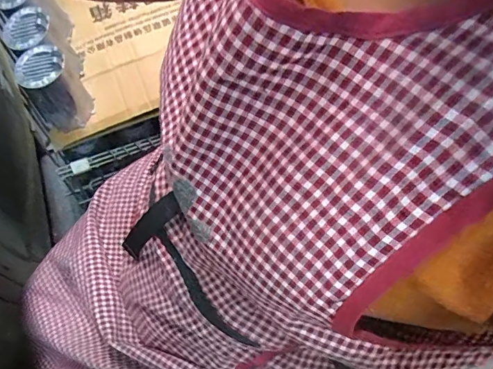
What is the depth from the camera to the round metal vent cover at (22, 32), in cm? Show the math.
Edges: (2, 29), (48, 29)
Real size parallel to the image plane ≈ 7.8 cm
Size in the image = 48 − 2 = 46 px
Focal length ≈ 390 px
Depth = focal length × real size / size in the image = 390 × 7.8 / 46 = 66.1 cm
